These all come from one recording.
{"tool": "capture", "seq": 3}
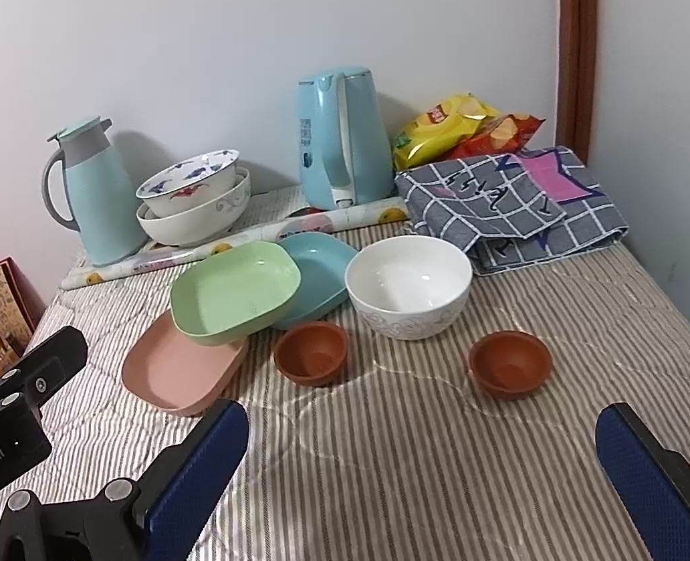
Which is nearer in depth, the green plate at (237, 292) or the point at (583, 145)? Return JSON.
{"estimate": "green plate at (237, 292)"}
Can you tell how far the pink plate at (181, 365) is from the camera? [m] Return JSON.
{"estimate_m": 0.420}
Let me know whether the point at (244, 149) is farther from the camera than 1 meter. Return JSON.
{"estimate": false}
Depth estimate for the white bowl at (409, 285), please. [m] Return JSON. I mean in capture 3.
{"estimate_m": 0.428}
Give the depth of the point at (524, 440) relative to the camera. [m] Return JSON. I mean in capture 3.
{"estimate_m": 0.288}
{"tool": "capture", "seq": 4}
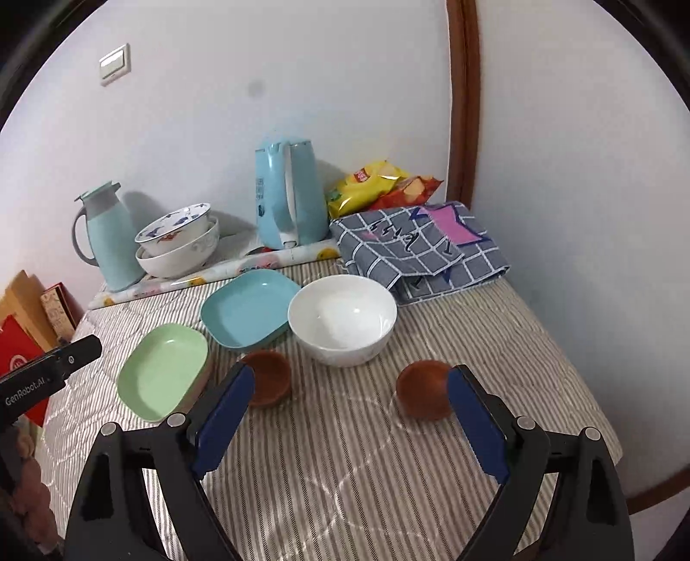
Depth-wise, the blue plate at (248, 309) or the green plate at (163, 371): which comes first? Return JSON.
{"estimate": "green plate"}
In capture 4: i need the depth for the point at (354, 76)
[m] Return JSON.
{"estimate_m": 0.426}
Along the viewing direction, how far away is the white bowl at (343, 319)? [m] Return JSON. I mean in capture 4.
{"estimate_m": 0.331}
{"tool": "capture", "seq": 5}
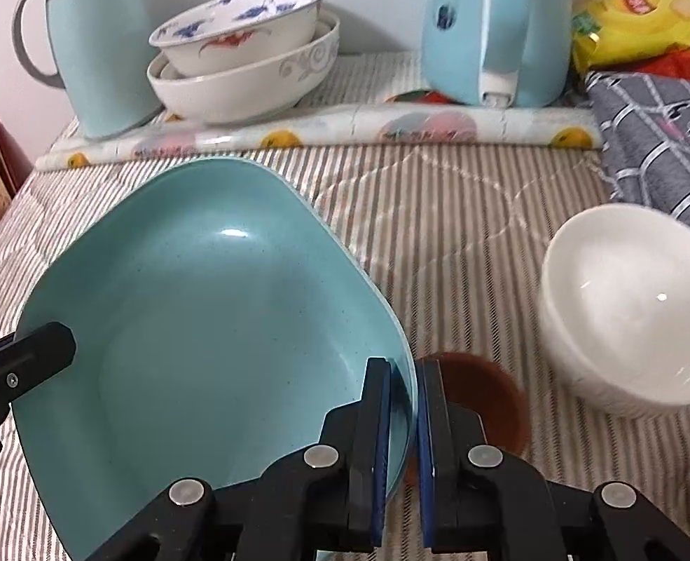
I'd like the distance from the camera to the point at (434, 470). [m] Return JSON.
{"estimate_m": 0.078}
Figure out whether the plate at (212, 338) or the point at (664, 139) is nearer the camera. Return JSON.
{"estimate": "plate at (212, 338)"}
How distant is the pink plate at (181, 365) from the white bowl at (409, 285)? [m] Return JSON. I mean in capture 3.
{"estimate_m": 0.264}
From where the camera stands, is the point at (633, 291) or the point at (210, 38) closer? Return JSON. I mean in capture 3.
{"estimate": "point at (633, 291)"}
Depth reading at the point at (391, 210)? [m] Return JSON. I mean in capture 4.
{"estimate_m": 0.437}
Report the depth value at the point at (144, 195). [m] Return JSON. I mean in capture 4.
{"estimate_m": 0.456}
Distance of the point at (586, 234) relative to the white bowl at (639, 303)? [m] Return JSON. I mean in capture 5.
{"estimate_m": 0.055}
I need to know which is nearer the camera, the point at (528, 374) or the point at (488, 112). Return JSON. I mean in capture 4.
{"estimate": "point at (528, 374)"}
